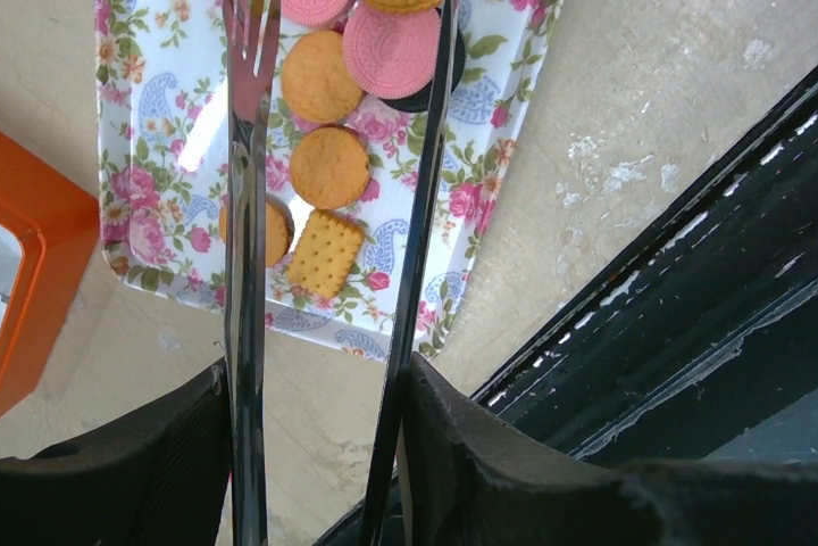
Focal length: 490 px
The gripper stays where it is. In which sideways direction in the picture should the flowered tray at <160, 40> be moved to line up with it? -> right
With the flowered tray at <160, 40> as the goal, is the required motion of the orange cookie at <320, 90> to the left or to the right in the image? -> left
For lining up with the pink cookie at <391, 42>, which lateral direction is correct for the gripper? -> right
